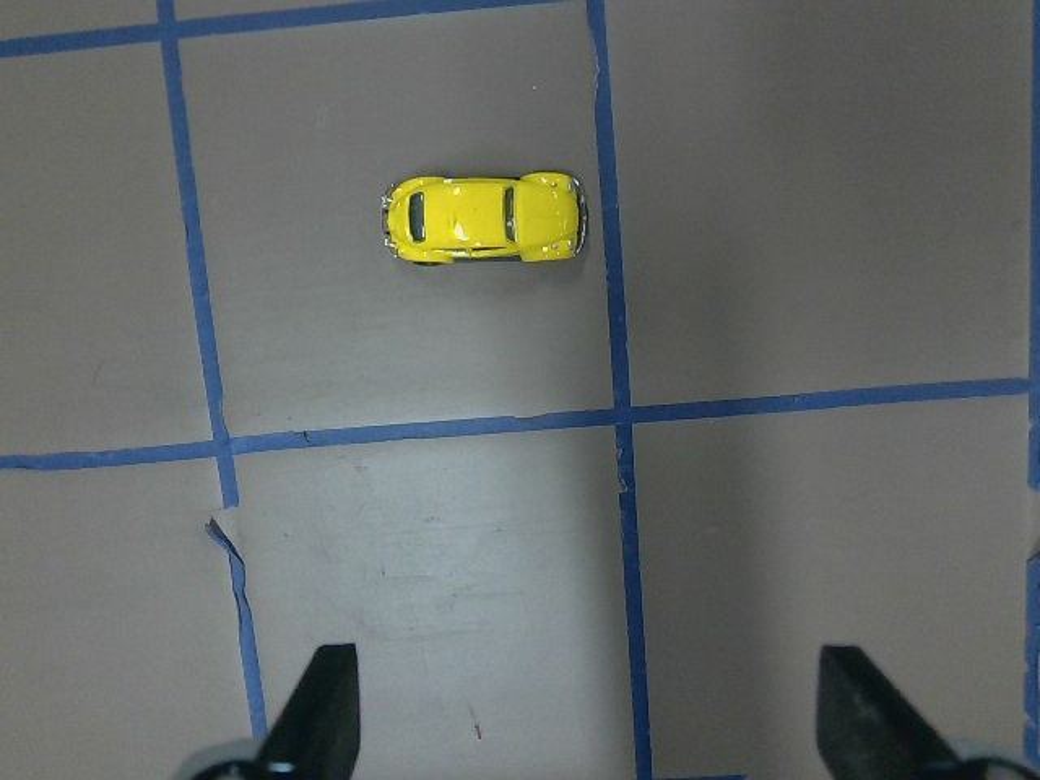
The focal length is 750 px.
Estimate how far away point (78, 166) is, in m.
0.437
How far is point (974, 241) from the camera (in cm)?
43.2
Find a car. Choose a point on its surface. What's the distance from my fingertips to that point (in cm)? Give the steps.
Where the fingertips would meet: pixel (582, 663), depth ≈ 16.0 cm
Car: pixel (442, 220), depth ≈ 40.2 cm
Ahead = object depth − fingertip depth = 40.2 − 16.0 = 24.2 cm
Right of the fingertips ≈ -5.6 cm
Down from the fingertips ≈ -15.0 cm
Total distance = √(ahead² + right² + down²) = √(24.2² + (-5.6)² + (-15.0)²) = 29.0 cm
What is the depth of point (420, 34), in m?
0.424
